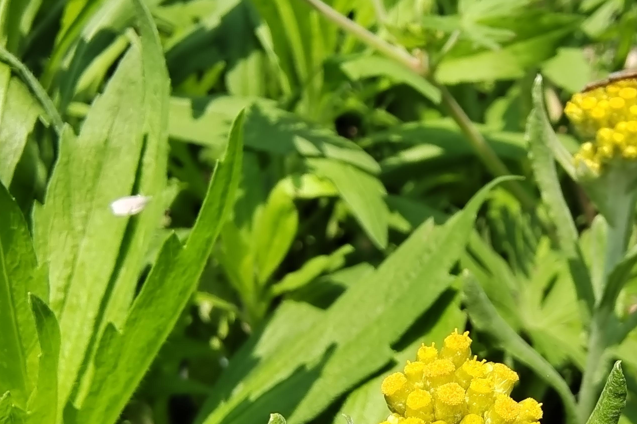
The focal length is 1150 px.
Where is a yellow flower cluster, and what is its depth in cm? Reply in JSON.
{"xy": [454, 422], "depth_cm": 14.0}
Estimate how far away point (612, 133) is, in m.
0.202
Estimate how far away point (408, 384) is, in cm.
14.2
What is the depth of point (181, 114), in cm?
23.7
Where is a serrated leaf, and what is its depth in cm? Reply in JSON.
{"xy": [144, 331], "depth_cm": 17.4}
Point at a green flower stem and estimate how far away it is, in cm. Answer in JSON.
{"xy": [604, 305], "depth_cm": 21.3}
